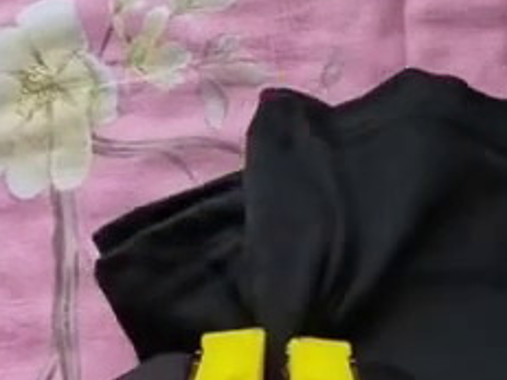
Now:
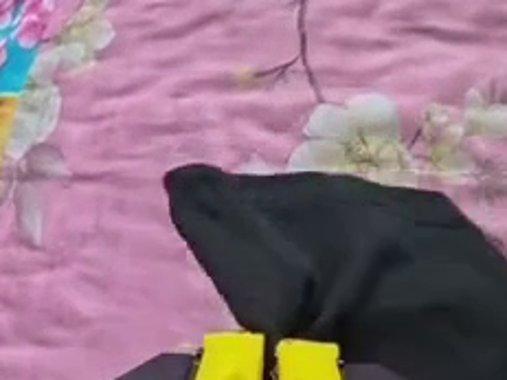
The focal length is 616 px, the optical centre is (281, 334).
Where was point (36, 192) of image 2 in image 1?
out of view
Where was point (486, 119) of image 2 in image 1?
out of view
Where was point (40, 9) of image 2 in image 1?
out of view
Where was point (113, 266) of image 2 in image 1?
out of view
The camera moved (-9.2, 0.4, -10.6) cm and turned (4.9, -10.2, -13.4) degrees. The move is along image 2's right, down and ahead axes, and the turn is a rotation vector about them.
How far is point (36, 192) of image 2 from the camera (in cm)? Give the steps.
Match in image 1: out of view, so can't triangulate
Depth by eye ≈ 46.6 cm
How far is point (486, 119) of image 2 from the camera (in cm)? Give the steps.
Match in image 1: out of view, so can't triangulate
Depth by eye ≈ 38.9 cm
